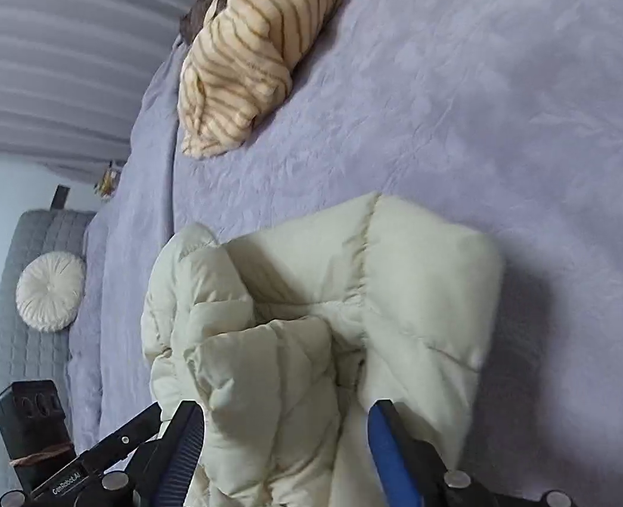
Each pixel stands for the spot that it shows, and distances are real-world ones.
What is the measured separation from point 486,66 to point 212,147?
42.8 centimetres

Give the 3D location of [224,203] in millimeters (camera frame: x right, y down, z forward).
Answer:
(-112, -68, 471)

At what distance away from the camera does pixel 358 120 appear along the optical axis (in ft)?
0.932

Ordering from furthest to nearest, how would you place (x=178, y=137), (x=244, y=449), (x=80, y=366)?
1. (x=80, y=366)
2. (x=178, y=137)
3. (x=244, y=449)

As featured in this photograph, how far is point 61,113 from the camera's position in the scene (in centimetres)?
157.2

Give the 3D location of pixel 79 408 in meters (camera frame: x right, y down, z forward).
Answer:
(-0.851, 0.537, 1.059)

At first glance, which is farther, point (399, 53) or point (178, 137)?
point (178, 137)

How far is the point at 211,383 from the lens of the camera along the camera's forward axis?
4.77 inches

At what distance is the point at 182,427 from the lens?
92mm

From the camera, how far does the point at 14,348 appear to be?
1226mm

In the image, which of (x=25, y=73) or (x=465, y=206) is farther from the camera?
(x=25, y=73)

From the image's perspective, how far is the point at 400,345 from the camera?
127 millimetres

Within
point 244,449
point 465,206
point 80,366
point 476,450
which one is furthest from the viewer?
point 80,366

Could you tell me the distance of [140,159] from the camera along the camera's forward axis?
0.952 metres

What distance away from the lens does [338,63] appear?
336mm

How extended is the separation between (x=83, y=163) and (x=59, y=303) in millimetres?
1117

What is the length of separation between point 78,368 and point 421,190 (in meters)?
1.413

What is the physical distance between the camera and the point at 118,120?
5.721 ft

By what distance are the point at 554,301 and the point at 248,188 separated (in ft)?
1.136

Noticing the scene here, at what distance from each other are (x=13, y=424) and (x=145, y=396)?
37.2cm

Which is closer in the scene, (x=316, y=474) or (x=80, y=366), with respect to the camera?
(x=316, y=474)

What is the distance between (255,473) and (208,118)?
16.95 inches

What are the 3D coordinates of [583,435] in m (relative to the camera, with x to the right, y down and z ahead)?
(0.118, 0.069, 0.109)
